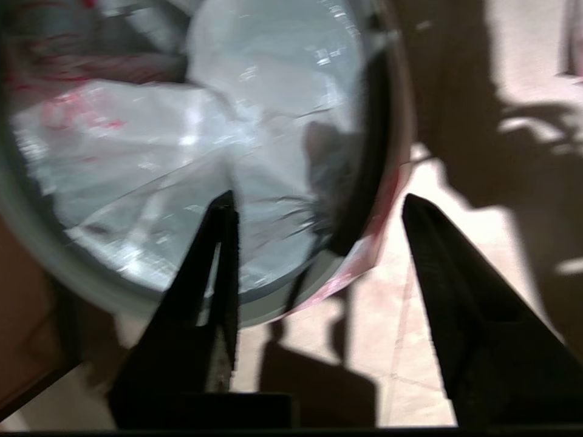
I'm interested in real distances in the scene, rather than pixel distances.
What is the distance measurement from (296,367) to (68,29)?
0.511 metres

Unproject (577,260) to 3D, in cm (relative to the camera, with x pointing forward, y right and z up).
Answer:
(40.6, 29.9, -4.4)

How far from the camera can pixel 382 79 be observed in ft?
0.604

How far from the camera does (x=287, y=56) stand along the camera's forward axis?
0.210m

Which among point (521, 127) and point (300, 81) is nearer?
point (300, 81)

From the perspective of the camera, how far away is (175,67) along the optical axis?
0.285 m

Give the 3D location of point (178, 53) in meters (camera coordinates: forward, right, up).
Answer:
(0.286, -0.083, 0.120)

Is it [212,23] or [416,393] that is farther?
[416,393]

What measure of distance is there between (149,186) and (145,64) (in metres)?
0.087

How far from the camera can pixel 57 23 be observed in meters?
0.255

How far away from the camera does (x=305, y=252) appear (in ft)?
0.758

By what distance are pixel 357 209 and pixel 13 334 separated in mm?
722

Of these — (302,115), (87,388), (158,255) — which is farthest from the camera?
(87,388)

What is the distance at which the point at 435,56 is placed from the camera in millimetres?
401

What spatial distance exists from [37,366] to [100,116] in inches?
25.97

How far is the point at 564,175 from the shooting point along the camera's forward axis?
1.272 ft

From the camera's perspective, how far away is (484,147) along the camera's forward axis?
0.408m

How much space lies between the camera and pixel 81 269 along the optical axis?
0.885 ft

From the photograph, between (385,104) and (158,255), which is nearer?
(385,104)

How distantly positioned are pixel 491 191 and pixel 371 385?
0.314m

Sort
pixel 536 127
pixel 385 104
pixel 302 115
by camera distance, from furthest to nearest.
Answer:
pixel 536 127 > pixel 302 115 > pixel 385 104

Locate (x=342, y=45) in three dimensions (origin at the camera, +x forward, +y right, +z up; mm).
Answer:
(188, 24, 83)

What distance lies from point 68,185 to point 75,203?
1.4cm
